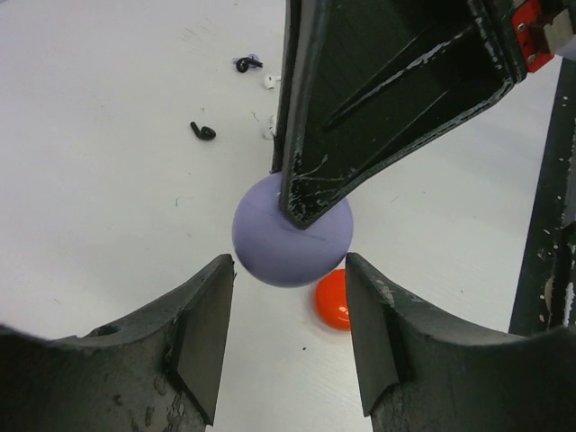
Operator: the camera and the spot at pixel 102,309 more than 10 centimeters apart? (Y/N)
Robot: Y
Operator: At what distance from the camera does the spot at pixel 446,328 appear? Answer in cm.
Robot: About 7.4 centimeters.
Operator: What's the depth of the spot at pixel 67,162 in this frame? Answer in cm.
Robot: Roughly 33.8 centimeters from the viewpoint.
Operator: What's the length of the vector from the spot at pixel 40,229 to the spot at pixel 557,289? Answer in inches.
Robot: Somewhere around 18.2 inches.
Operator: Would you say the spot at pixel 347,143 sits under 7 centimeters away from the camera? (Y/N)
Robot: N
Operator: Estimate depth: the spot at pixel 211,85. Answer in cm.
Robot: 41.3 centimeters, roughly.
